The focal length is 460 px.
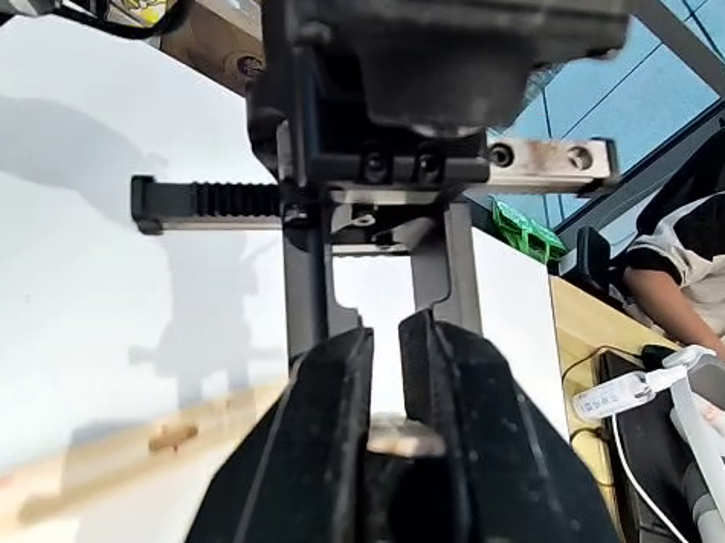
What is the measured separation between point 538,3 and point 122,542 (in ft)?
1.162

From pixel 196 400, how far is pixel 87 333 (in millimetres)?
90

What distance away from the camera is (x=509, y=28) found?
0.072 metres

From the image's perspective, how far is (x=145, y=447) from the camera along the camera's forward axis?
12.94 inches

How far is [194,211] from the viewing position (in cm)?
14.6

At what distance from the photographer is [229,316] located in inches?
16.26

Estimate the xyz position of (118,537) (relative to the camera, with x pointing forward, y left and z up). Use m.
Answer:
(0.294, 0.153, -0.168)

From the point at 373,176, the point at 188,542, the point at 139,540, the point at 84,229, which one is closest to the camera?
the point at 188,542

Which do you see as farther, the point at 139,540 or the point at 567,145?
the point at 139,540

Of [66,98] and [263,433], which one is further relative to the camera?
[66,98]

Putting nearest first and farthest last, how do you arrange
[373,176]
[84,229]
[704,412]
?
[373,176]
[84,229]
[704,412]

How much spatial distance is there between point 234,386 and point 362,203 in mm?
298

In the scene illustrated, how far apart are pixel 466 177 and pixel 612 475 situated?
1.935 ft

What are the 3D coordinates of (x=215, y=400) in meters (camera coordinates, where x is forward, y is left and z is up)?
(0.368, 0.114, -0.102)

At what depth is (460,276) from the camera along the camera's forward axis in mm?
127

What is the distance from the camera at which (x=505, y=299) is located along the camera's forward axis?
0.616m

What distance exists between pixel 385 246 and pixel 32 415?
0.290 metres

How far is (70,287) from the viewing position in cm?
36.7

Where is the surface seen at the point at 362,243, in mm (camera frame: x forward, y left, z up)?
(147, 0, 9)

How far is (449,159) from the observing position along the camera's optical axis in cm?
11.4

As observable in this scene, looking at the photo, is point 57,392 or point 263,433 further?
point 57,392

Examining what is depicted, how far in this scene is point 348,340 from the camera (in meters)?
0.085

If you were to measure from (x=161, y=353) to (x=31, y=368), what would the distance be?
78mm
